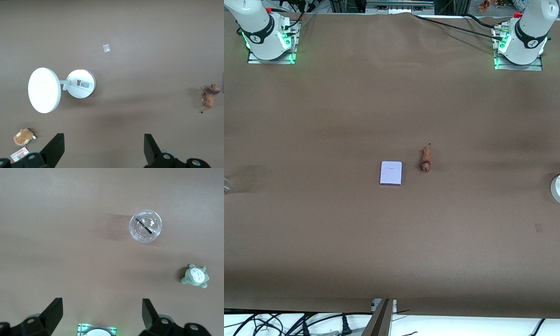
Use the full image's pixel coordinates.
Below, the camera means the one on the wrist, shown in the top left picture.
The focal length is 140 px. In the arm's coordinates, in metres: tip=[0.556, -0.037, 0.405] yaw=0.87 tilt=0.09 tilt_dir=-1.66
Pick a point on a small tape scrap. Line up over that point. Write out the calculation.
Small tape scrap: pixel (106, 49)
Where the gripper would land: (117, 86)
Offset right in the picture ~ -0.043 m
Offset up in the picture ~ 0.156 m
Picture right, in the arm's axes = (cos(yaw), sin(yaw)) = (cos(0.87), sin(0.87)) = (0.645, 0.764)
Picture up, in the arm's axes = (-sin(yaw), cos(yaw)) = (-0.764, 0.645)
Move = offset right * picture right + offset up * picture up = -0.043 * (0.645, 0.764) + 0.156 * (-0.764, 0.645) = (-0.147, 0.068) m
Target = tip + move = (0.556, -0.037) + (-0.147, 0.068) = (0.409, 0.031) m
Distance to move = sqrt((-0.147)**2 + 0.068**2) = 0.162 m
Lined up before the move (within 0.02 m)? 0.162 >= 0.02, so no
